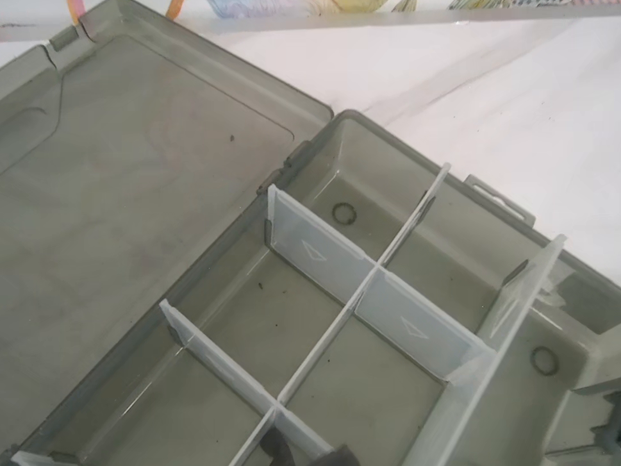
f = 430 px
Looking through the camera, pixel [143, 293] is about twenty-four centimetres away.
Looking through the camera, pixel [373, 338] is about twenty-four centimetres away.
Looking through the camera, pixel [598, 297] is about twenty-two centimetres away.
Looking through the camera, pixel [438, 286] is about twenty-six centimetres away.
